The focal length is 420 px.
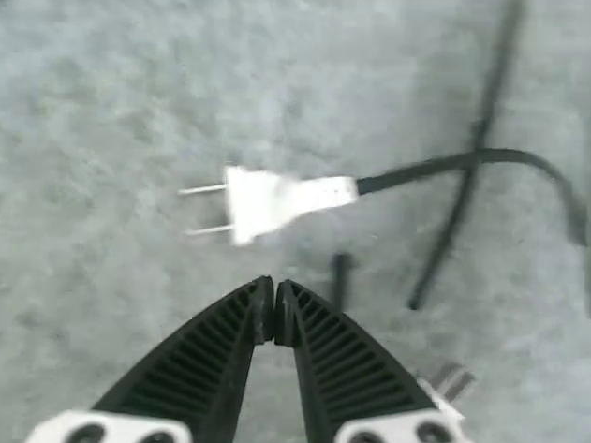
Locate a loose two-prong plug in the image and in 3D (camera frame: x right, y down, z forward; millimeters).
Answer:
(278, 202), at (-6, -6, 143)

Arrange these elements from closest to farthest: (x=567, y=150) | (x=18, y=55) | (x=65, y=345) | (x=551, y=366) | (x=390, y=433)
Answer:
(x=390, y=433)
(x=18, y=55)
(x=65, y=345)
(x=567, y=150)
(x=551, y=366)

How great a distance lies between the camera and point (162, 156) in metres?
0.13

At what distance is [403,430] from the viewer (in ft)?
0.24

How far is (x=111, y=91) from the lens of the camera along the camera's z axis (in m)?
0.12

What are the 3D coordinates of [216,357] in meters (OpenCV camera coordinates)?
(-0.018, 0.031, 0.098)

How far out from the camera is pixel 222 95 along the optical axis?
12.9 centimetres

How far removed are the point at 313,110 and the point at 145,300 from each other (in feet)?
0.27

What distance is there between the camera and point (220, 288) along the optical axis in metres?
0.15

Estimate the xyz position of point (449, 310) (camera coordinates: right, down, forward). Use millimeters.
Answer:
(63, 36, 172)

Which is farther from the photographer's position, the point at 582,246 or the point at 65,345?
the point at 582,246

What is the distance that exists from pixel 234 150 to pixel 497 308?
0.13m

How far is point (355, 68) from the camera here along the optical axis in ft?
0.44

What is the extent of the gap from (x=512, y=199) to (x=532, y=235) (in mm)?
20

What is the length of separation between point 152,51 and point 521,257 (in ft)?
0.51

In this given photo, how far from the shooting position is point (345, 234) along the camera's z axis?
0.15 metres

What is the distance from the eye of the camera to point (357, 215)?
150 mm

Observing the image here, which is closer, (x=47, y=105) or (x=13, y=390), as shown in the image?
(x=47, y=105)
